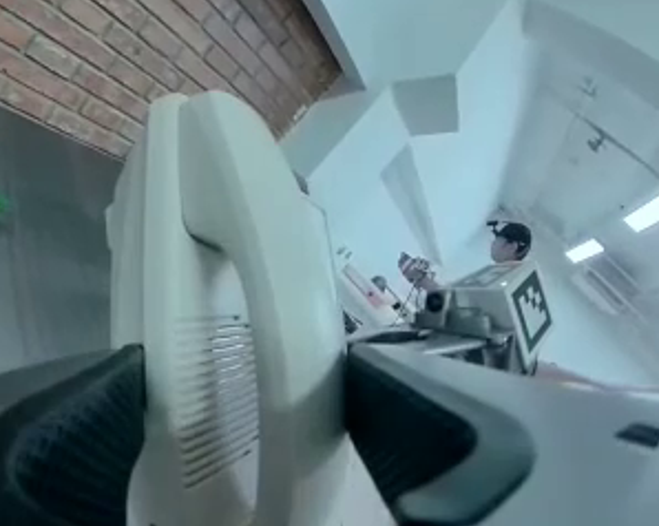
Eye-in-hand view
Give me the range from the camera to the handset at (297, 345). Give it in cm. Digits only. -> 8.7
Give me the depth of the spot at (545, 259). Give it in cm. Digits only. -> 529.6
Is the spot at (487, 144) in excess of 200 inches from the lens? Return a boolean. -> false
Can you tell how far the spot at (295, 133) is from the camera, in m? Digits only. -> 1.124
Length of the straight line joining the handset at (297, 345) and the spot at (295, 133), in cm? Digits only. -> 114.5
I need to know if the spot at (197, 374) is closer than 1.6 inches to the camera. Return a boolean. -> false
